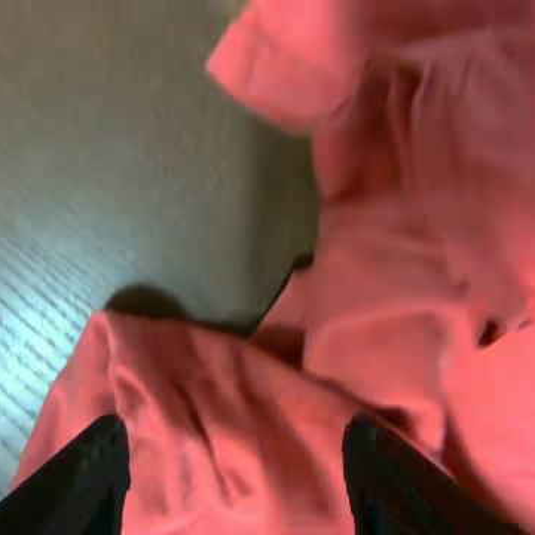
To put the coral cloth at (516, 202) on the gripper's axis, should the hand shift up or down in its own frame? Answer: up
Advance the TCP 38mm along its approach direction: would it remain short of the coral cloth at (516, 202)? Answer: yes
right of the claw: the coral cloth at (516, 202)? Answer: yes
